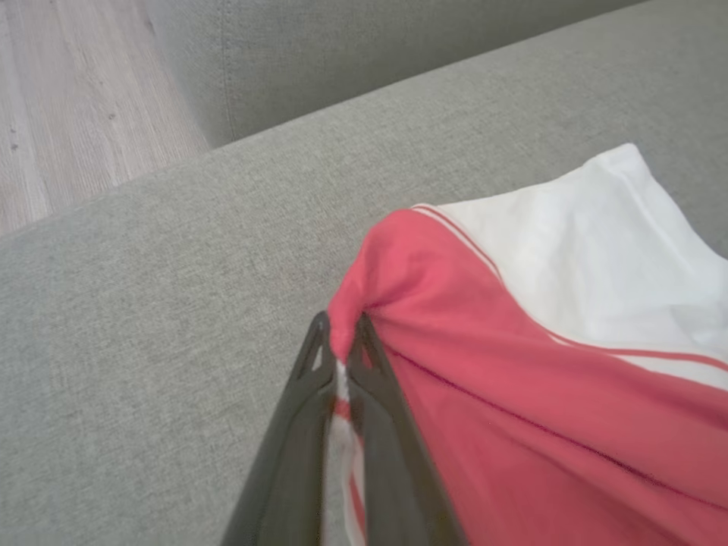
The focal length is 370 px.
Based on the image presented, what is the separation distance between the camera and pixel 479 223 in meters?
0.16

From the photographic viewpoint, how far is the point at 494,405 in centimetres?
12.3

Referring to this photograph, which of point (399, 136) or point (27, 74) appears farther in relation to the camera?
point (27, 74)

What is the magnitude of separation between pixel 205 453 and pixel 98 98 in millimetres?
700

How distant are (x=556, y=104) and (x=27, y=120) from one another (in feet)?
2.52

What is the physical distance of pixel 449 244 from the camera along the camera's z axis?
141 mm

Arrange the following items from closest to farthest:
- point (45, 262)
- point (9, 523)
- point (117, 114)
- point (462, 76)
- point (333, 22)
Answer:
1. point (9, 523)
2. point (45, 262)
3. point (462, 76)
4. point (333, 22)
5. point (117, 114)

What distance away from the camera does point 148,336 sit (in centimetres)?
14.2

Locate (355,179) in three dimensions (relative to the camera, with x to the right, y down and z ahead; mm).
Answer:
(-4, -44, 174)

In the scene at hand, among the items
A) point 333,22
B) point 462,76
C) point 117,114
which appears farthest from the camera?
point 117,114

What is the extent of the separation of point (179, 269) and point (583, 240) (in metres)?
0.17

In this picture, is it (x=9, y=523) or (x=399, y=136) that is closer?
(x=9, y=523)

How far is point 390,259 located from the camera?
0.425ft

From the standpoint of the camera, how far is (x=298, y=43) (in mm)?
291

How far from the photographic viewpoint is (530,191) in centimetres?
16.8

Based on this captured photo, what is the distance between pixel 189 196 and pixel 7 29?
2.687 ft

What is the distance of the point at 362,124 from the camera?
0.19 meters

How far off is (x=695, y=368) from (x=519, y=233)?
0.252 ft

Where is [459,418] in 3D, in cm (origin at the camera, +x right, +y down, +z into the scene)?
(3.1, 4.8, 12.2)

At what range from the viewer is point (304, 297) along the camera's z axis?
0.15 meters

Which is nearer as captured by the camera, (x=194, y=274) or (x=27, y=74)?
(x=194, y=274)

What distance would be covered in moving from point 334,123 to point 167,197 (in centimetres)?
9.0

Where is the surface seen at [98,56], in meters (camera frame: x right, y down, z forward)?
(-0.459, -0.378, 0.611)
